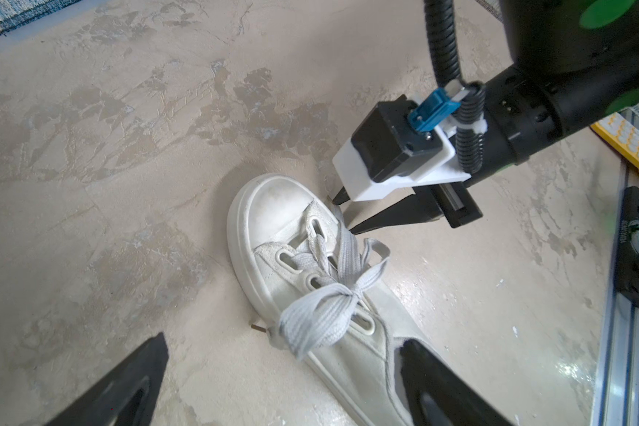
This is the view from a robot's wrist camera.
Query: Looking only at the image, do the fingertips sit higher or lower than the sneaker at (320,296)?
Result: Lower.
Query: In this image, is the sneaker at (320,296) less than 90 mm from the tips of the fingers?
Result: Yes.
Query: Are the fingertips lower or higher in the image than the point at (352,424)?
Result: Higher.
